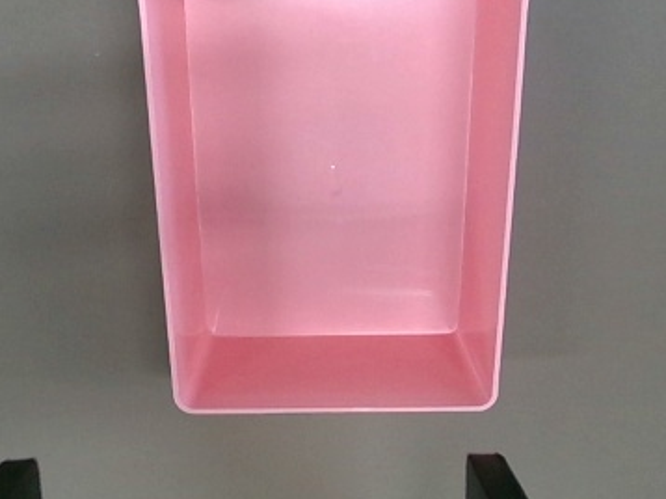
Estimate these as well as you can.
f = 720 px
- What's the vertical misalignment between the gripper heading and the pink bin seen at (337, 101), seen in the wrist cam (cm)?
- I'd say 9.4 centimetres up.
- Relative to my gripper, is the pink bin on the left or the right?
- Confirmed: right.
- Determine the axial distance between the fingertips and the pink bin. [cm]
- Still 40.8 centimetres.
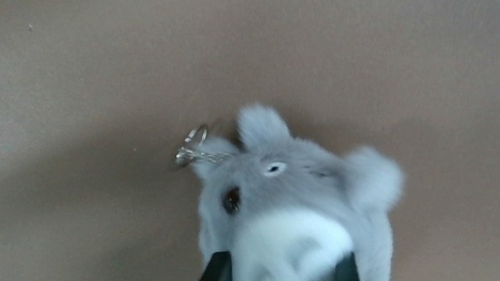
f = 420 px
- What's the vertical misalignment between the gripper heading and the plush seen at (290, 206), seen in the wrist cam (cm)?
- I'd say 3.1 centimetres up.
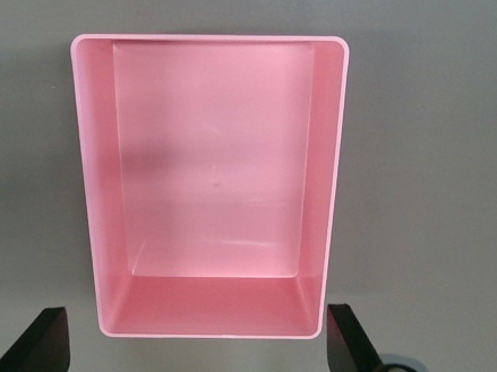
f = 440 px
- What's the vertical misalignment between the gripper heading and the pink bin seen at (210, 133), seen in the wrist cam (cm)?
- I'd say 4.2 centimetres up.
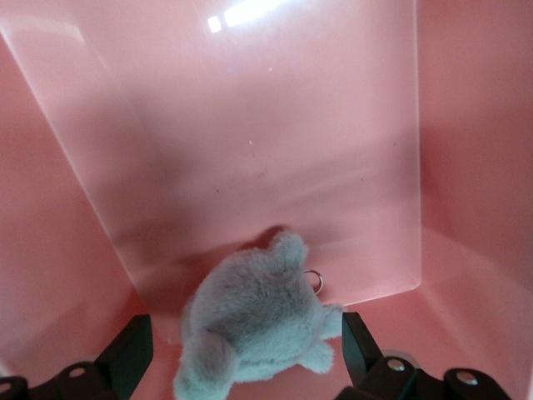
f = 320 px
- What's the vertical misalignment between the gripper heading and the plush, seen in the wrist cam (cm)?
- I'd say 0.6 centimetres down.
